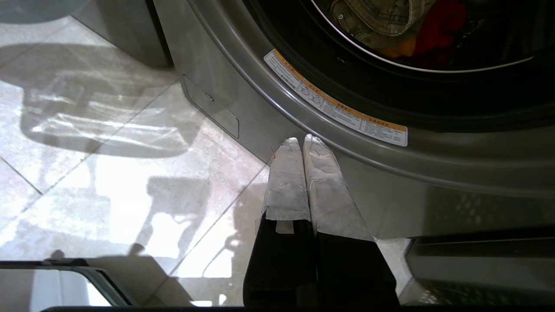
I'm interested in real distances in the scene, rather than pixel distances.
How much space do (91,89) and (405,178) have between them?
0.772 metres

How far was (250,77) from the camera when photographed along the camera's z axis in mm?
439

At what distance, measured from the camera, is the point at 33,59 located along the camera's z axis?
0.735m

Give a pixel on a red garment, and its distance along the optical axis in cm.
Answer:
(442, 26), 50.5 cm

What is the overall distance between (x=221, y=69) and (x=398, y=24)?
0.921 ft

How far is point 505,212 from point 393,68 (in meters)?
0.245

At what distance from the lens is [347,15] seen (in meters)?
0.448

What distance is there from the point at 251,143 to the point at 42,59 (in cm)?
60.7

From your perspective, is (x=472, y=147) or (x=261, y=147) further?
(x=261, y=147)

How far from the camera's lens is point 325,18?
17.08 inches

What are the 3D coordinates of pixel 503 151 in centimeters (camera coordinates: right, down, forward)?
(24.1, -0.4, 29.6)

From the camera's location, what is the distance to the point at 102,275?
15.89 inches

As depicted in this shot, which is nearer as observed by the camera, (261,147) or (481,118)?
(481,118)

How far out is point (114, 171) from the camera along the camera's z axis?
2.180 ft

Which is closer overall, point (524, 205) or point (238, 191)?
point (524, 205)

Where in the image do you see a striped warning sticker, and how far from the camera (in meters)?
(338, 104), 0.417 meters

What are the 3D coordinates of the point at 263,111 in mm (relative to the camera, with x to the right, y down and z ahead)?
(-25, -78, 501)

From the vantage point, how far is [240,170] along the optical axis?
0.711 m

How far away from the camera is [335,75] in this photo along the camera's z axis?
1.294 feet
